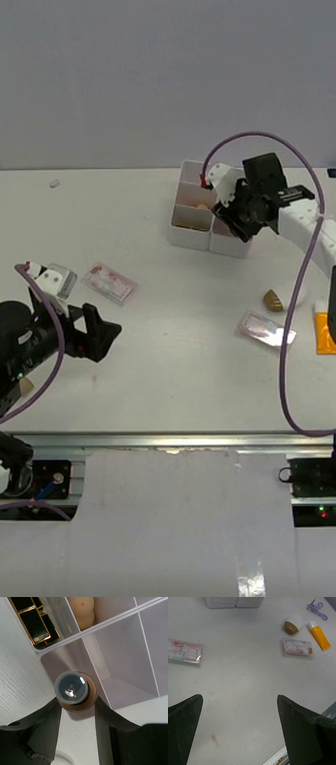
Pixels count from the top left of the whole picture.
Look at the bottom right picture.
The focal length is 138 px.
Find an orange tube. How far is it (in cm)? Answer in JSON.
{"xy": [319, 635], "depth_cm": 49.1}
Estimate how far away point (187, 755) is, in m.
0.11
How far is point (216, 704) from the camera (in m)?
0.33
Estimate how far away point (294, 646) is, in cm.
44.6
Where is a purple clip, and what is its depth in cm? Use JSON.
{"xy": [316, 606], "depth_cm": 58.1}
